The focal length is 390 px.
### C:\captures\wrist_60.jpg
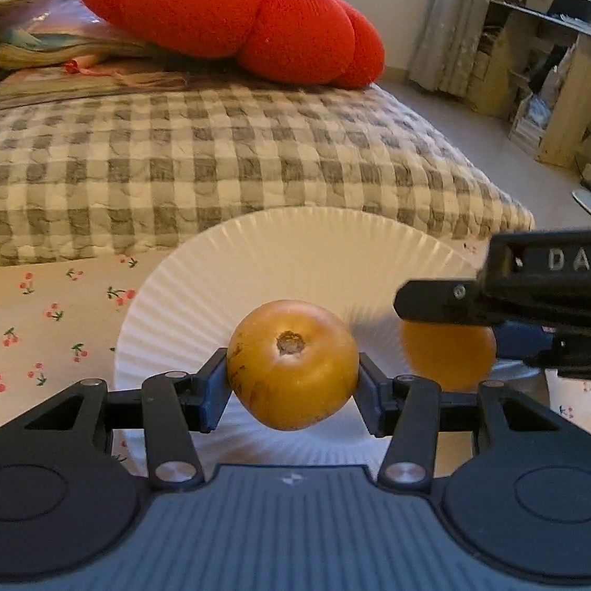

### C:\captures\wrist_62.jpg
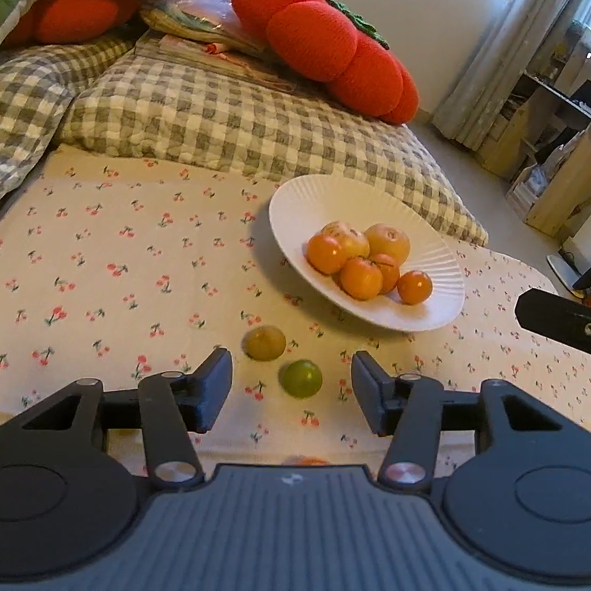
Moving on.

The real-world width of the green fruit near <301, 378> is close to 30 millimetres.
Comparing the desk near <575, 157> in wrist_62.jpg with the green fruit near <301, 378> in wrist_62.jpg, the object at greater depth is the desk.
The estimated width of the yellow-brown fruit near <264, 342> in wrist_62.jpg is 33 millimetres.
